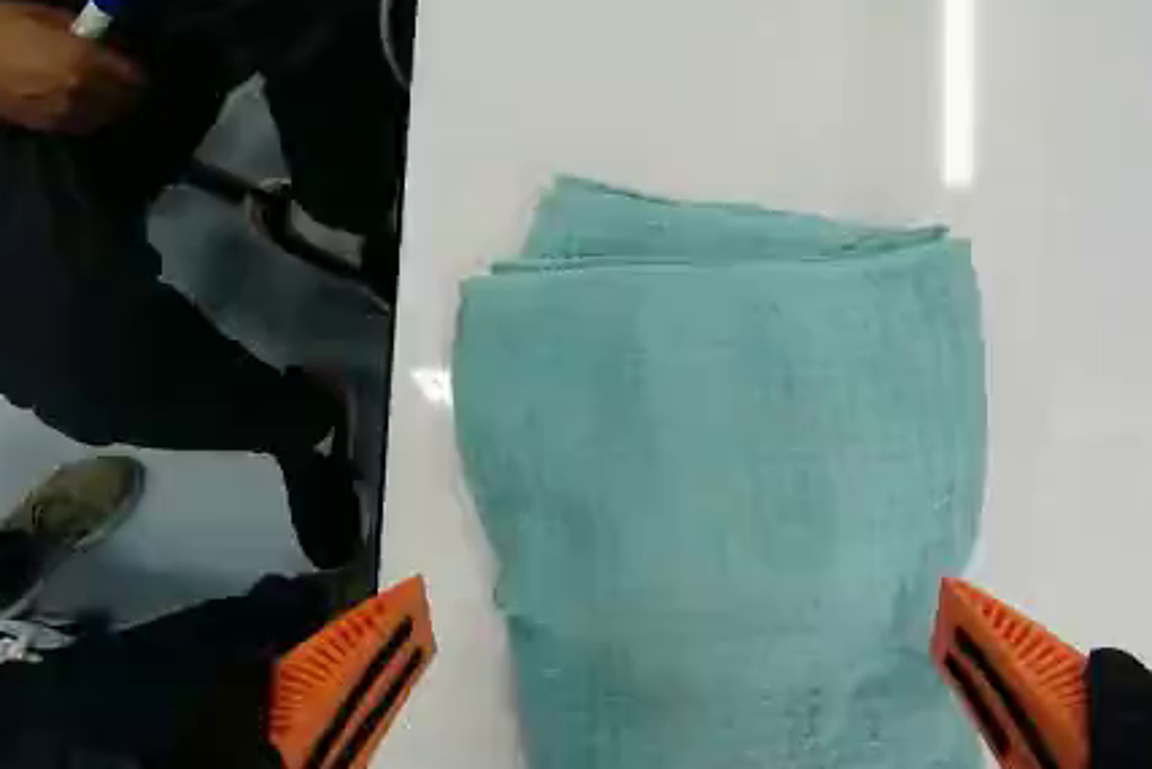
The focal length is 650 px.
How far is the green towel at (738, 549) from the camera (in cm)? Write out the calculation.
Physical size ~ 16.8 cm
Opposite edges: (495, 549), (969, 549)
Size in pixels = 969 - 495 = 474 px
Depth = focal length * physical size / size in pixels = 650 * 16.8 / 474 = 23.0 cm
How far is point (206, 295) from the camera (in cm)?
99.6
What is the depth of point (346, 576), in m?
0.960
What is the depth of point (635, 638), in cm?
22.0
